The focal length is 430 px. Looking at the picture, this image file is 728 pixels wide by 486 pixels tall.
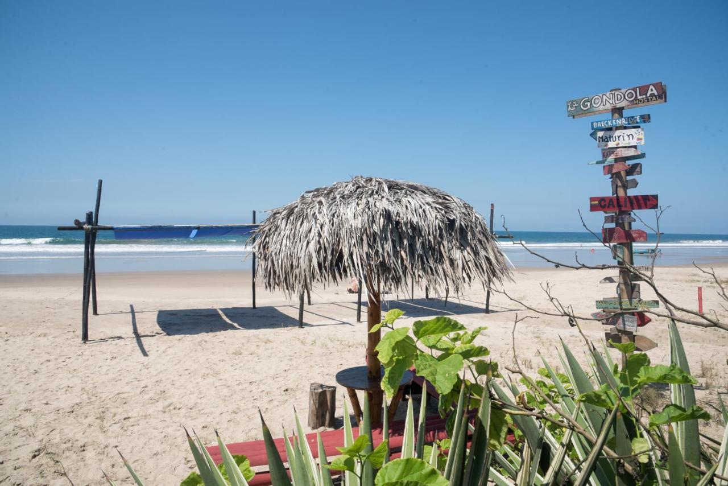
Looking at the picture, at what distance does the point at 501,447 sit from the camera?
130cm

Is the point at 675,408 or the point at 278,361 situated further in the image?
the point at 278,361

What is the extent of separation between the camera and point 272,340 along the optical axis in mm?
7270

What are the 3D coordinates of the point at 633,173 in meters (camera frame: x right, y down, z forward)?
(2.85, -0.73, 4.50)

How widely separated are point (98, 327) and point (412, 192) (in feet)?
23.2

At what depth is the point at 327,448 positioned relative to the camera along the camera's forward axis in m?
2.68

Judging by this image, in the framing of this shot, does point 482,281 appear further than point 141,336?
No

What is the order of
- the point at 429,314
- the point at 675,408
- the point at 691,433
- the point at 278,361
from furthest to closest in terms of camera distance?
1. the point at 429,314
2. the point at 278,361
3. the point at 691,433
4. the point at 675,408

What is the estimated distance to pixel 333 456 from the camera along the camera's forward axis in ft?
8.74

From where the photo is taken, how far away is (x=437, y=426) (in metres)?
2.83

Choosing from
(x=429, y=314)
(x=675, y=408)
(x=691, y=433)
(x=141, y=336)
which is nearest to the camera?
(x=675, y=408)

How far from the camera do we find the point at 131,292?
12.7 m

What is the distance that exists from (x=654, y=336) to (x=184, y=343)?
26.3 feet

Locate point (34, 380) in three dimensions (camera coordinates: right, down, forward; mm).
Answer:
(-4077, 1699, 5273)

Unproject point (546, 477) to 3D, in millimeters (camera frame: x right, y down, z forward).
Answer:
(530, 680, 1235)

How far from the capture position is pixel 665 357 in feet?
19.7

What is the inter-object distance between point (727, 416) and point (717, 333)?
779cm

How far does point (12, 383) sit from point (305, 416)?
3.70 metres

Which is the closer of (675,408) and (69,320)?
(675,408)

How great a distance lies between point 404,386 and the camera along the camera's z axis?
3.30m

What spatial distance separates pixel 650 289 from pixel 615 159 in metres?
4.55

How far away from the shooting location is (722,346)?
663cm

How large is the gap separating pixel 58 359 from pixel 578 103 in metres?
7.58
